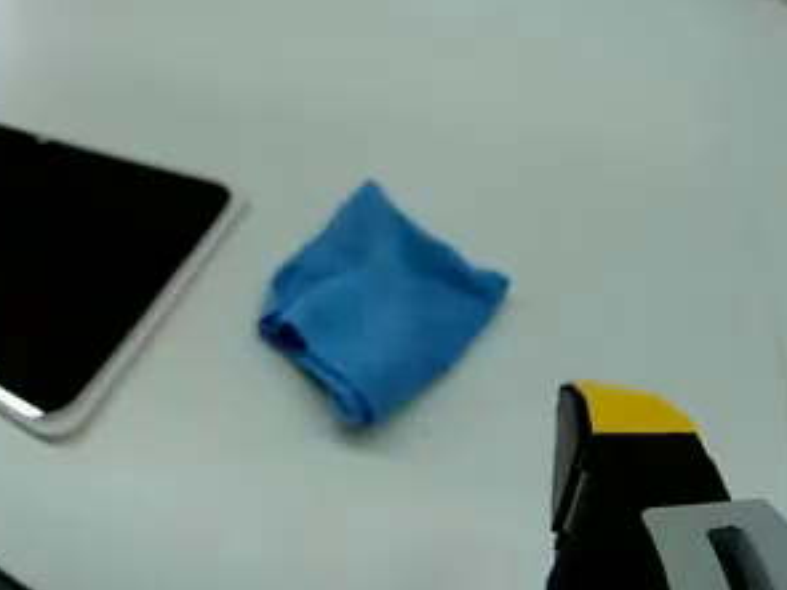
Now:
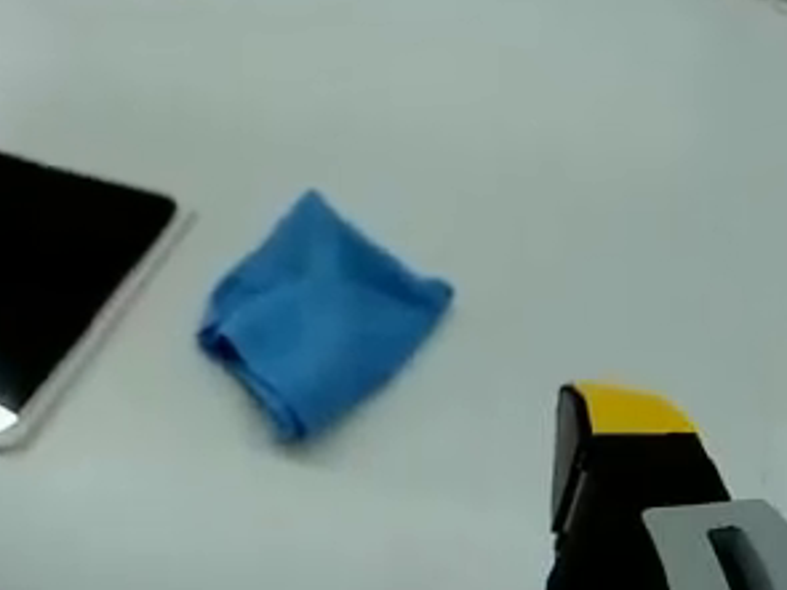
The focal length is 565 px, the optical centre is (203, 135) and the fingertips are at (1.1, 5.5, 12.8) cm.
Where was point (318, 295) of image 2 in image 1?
[379, 283]
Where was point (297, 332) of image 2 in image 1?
[360, 319]
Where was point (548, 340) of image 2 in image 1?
[596, 333]
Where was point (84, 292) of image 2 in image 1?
[141, 279]
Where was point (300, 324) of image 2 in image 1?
[362, 311]
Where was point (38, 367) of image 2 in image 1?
[94, 355]
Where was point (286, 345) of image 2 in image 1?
[350, 332]
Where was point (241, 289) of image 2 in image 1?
[302, 276]
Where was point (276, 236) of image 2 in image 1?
[335, 224]
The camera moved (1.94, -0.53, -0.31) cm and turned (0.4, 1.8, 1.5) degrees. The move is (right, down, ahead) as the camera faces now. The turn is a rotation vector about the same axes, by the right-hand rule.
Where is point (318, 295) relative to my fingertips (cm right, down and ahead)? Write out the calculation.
Same point in image 1: (379, 283)
Lens distortion: too large to triangulate
Depth ≈ 22.5 cm
Right of the camera ≈ 4.8 cm
Down from the camera ≈ 6.7 cm
From the fingertips = (right, down, depth) - fingertips = (4.8, 6.7, 22.5) - (1.1, 5.5, 12.8) = (3.7, 1.2, 9.7) cm
Between the fingers? no
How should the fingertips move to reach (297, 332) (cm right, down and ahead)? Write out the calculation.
Same point in image 1: (360, 319)
Lens distortion: too large to triangulate
Depth ≈ 20.8 cm
Right of the camera ≈ 3.7 cm
Down from the camera ≈ 7.7 cm
From the fingertips = (right, down, depth) - fingertips = (3.7, 7.7, 20.8) - (1.1, 5.5, 12.8) = (2.6, 2.2, 8.0) cm
Between the fingers? no
